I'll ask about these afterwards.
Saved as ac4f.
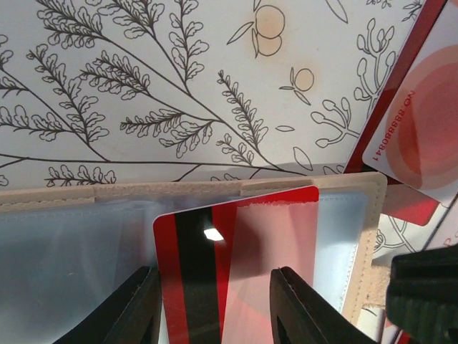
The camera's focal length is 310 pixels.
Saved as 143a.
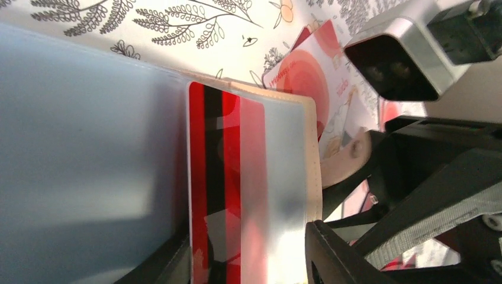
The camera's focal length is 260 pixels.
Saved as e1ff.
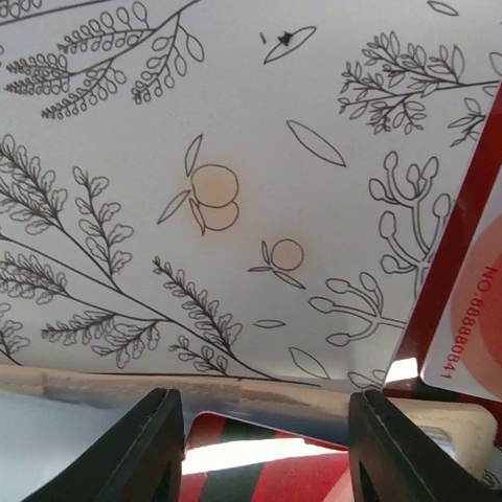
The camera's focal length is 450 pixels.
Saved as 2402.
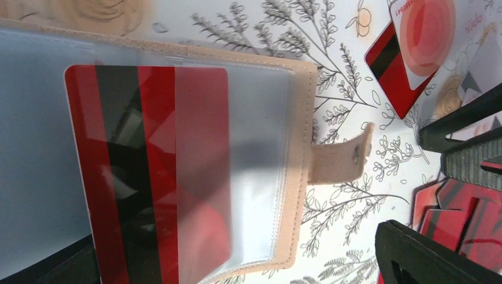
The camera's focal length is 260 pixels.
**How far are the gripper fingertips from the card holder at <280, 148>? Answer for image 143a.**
2.0 inches in a straight line.

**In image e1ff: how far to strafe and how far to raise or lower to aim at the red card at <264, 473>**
About 0.0 inches to the left and 0.7 inches down.

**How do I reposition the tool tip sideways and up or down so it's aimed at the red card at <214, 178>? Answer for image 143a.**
Needs 0.7 inches to the left and 0.7 inches up to point at the red card at <214, 178>.

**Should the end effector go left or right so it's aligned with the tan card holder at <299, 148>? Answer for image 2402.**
Right, I think.

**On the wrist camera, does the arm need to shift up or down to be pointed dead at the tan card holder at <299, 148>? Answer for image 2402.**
Up, as the camera sees it.

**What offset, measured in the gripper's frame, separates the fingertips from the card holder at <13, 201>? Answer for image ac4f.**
Should be 2.2 inches to the left, 1.2 inches up and 0.0 inches back.

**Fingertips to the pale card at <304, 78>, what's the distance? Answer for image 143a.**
Approximately 3.8 inches.

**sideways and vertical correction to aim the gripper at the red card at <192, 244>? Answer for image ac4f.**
0.3 inches to the left and 0.5 inches up to line up with the red card at <192, 244>.

